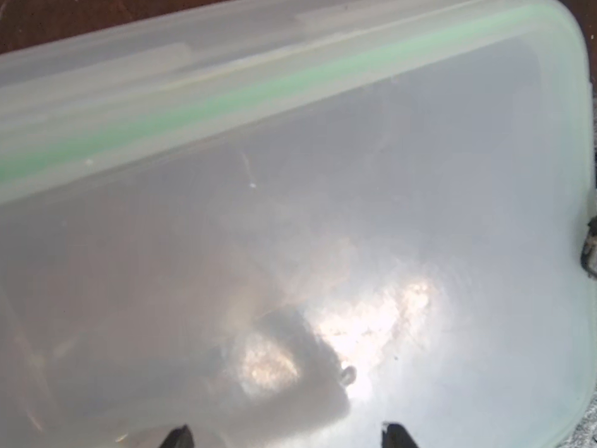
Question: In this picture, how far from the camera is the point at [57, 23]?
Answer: 12.6 centimeters.

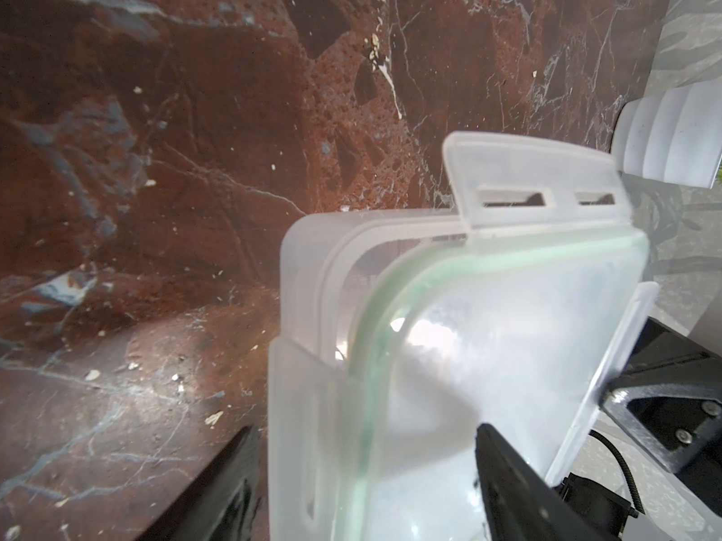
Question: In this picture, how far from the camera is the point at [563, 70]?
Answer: 28.3 centimeters.

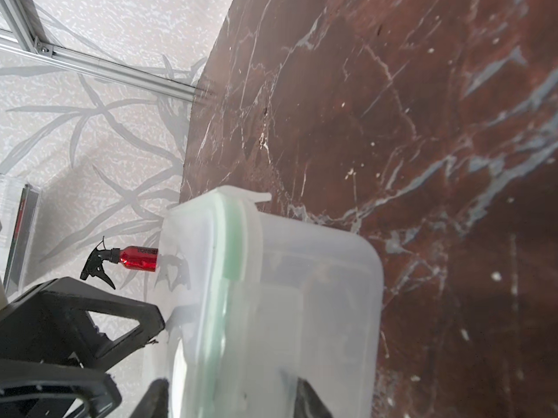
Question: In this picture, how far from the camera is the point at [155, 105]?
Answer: 77.6 centimeters.

